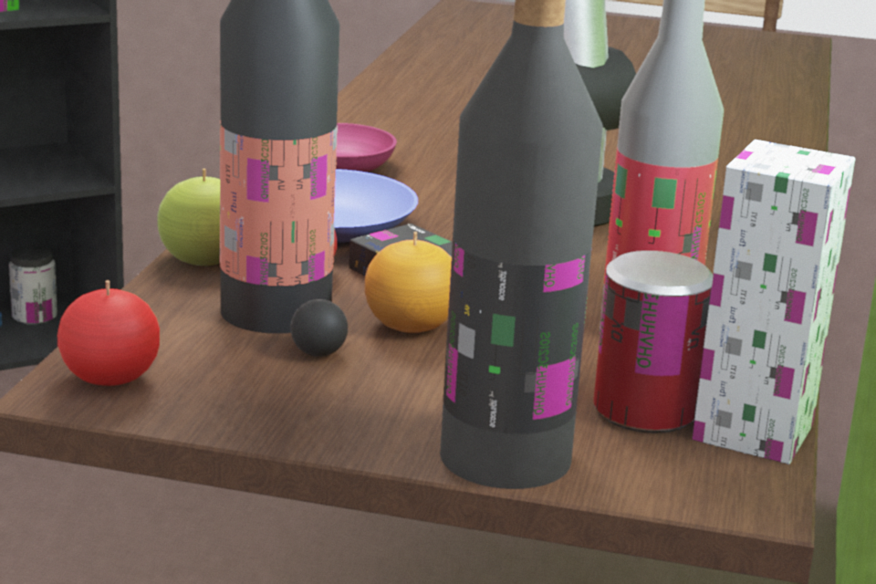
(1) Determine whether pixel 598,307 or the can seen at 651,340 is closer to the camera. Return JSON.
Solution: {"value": "can seen at 651,340"}
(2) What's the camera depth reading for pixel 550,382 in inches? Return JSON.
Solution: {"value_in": 40.3}
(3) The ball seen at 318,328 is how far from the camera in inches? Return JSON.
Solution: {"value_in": 46.8}
